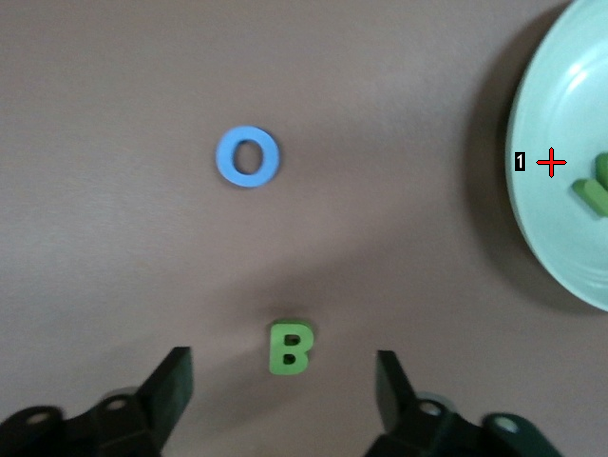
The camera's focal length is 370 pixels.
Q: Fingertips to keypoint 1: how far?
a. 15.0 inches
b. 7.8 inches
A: b
